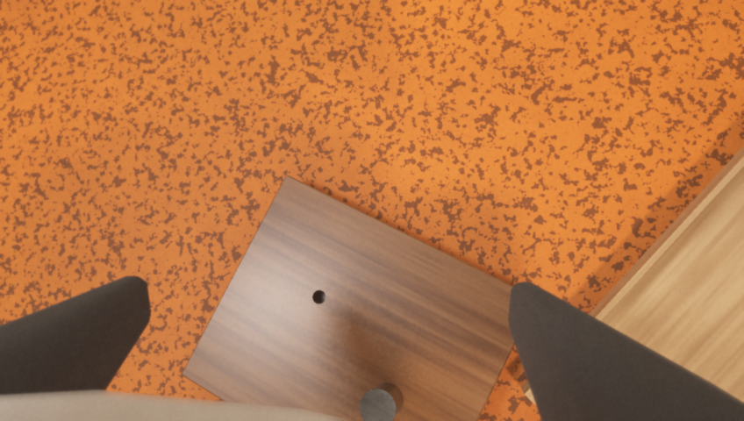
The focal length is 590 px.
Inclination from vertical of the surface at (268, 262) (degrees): 90
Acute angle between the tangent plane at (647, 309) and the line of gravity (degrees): 90
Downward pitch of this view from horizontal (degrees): 75
